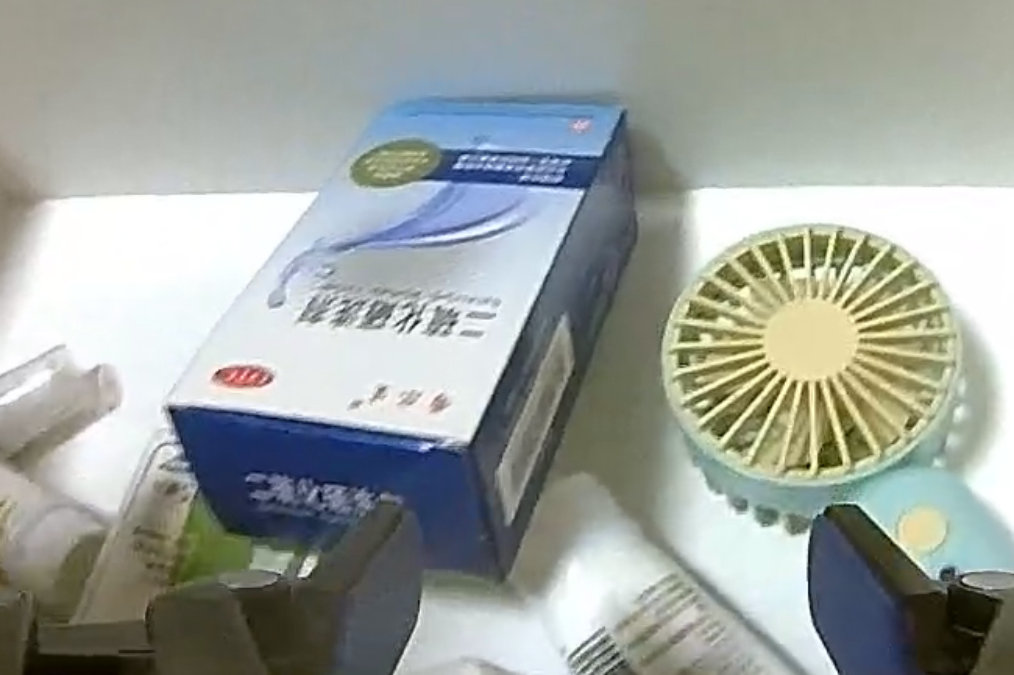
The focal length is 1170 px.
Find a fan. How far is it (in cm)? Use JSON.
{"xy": [813, 351], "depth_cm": 23.9}
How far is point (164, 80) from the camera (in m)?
0.304
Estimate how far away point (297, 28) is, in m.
0.281
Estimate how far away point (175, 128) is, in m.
0.320
